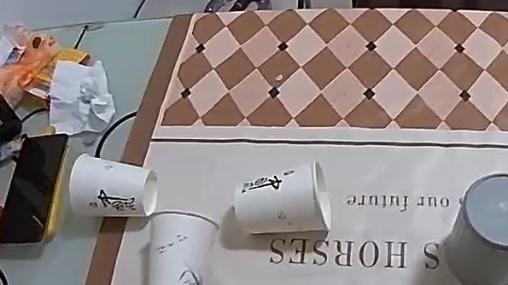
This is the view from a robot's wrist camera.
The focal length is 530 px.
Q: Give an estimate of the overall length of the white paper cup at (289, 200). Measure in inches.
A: I'd put the white paper cup at (289, 200) at 4.0 inches.
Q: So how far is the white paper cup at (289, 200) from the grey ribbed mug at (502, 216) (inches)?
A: My estimate is 8.4 inches.
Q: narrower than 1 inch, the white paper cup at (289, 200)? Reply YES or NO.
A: NO
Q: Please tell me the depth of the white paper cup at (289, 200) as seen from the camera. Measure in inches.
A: The depth is 21.0 inches.
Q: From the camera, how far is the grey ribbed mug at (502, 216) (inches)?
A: The grey ribbed mug at (502, 216) sits about 18.0 inches away.
